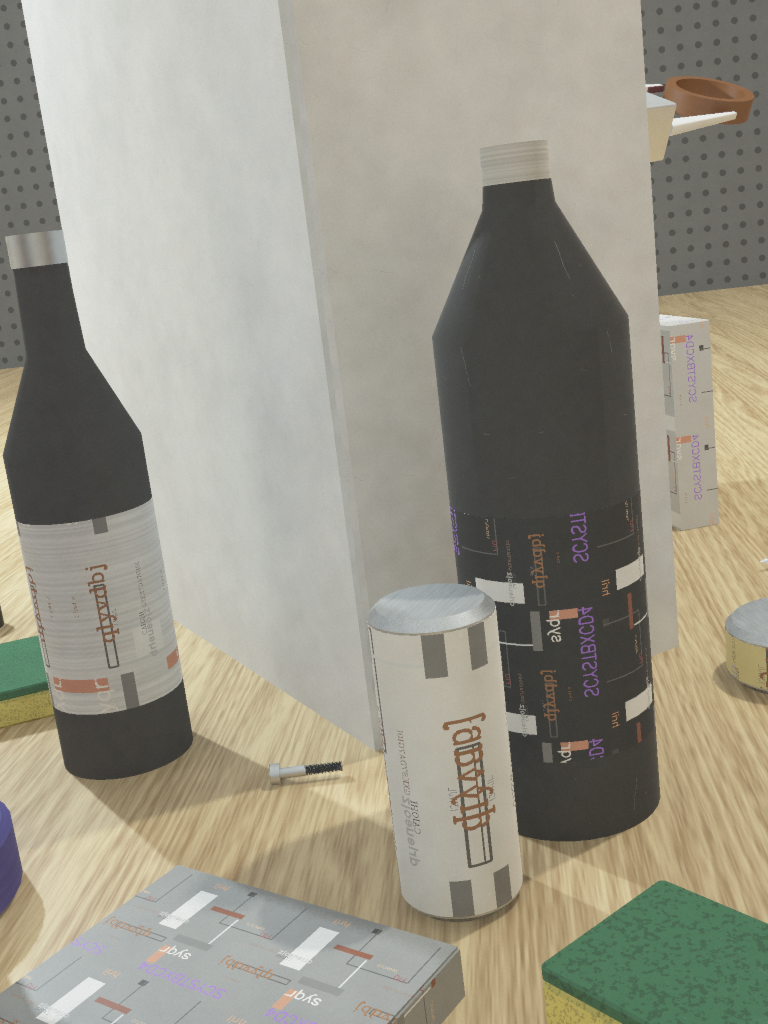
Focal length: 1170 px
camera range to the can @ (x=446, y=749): 465 millimetres
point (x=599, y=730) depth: 527 millimetres
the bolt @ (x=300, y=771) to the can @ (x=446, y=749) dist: 182 millimetres
